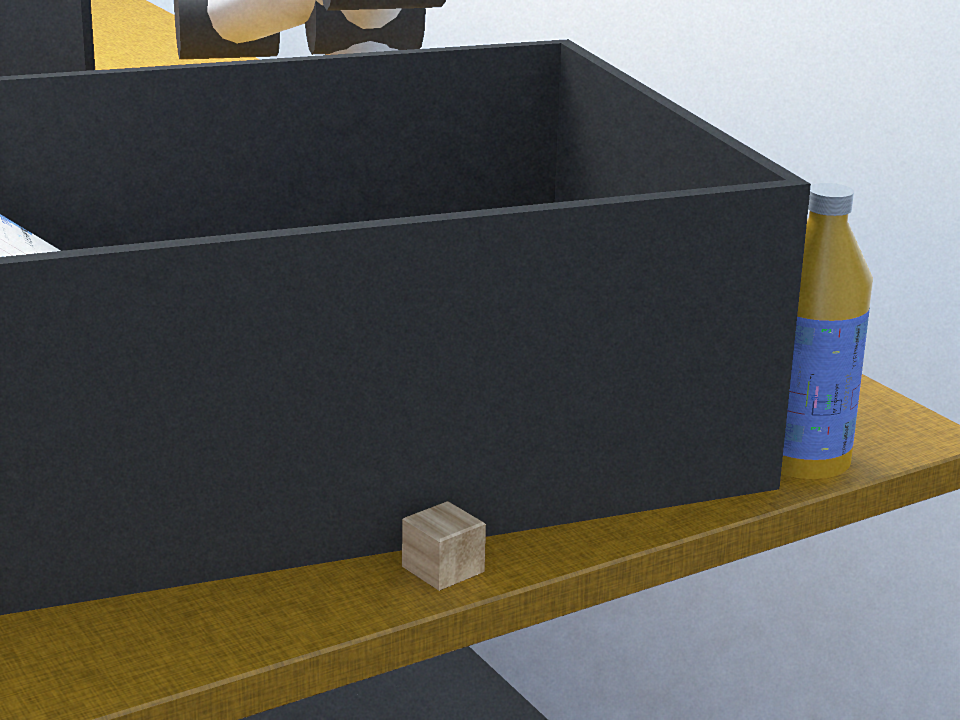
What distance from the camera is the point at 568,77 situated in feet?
4.732

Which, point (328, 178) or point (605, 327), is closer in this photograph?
point (605, 327)

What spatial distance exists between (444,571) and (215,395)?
17.6cm

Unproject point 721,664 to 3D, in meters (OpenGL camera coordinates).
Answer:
(0.277, -0.349, -2.017)

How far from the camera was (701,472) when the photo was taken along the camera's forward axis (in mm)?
1179

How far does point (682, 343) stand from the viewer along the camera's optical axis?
1.133 meters

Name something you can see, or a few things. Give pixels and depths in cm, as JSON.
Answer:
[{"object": "bottle", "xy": [827, 340], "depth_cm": 118.1}]

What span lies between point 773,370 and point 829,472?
0.104m

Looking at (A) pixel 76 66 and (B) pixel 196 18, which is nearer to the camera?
(A) pixel 76 66

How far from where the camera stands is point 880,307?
5.493 feet

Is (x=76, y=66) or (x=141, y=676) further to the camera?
(x=76, y=66)

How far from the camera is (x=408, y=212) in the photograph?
57.49 inches

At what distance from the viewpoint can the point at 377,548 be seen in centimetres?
111.3

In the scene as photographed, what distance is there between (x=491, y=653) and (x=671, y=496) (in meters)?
1.367

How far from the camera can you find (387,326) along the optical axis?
105.4cm

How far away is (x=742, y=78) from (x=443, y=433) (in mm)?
814

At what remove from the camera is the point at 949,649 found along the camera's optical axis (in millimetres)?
1685

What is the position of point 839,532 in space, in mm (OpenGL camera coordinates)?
(366, -176, -1791)
